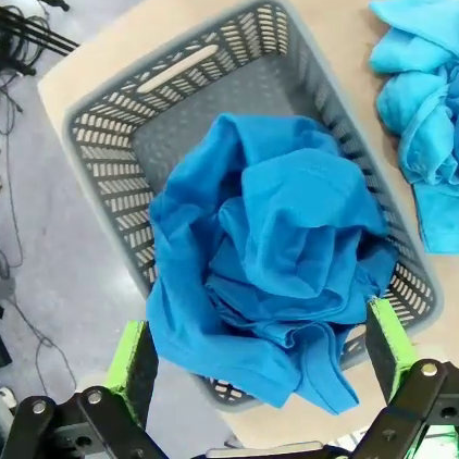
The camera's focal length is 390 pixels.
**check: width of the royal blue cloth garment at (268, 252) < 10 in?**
Yes.

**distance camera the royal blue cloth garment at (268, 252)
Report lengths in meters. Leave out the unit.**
0.262

